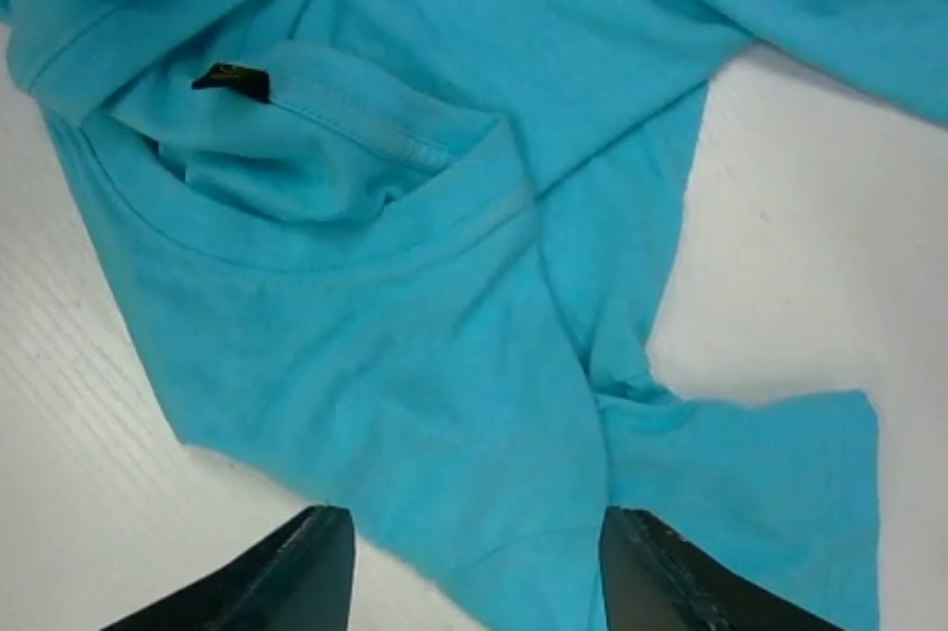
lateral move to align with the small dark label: Left: 6.5 centimeters
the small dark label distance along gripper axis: 14.4 centimeters
